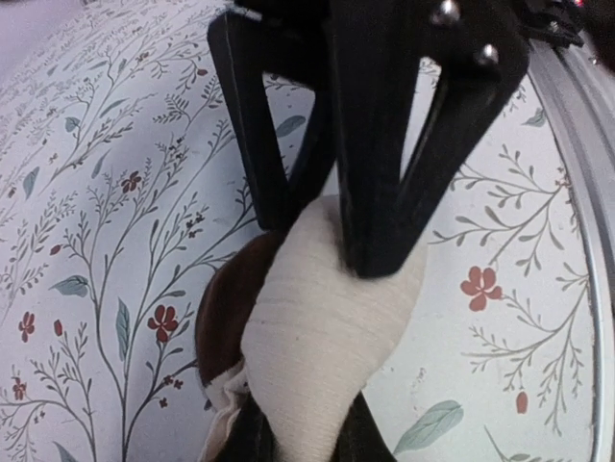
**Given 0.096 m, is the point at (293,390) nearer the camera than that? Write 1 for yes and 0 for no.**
1

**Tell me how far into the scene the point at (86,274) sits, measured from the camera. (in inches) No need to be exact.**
Approx. 6 in.

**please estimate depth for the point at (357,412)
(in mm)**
Approx. 71 mm.

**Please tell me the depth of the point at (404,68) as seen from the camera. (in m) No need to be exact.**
Approx. 0.06 m.

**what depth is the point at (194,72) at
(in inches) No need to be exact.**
Approx. 8 in.

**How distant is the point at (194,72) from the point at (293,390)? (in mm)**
Approx. 225 mm.

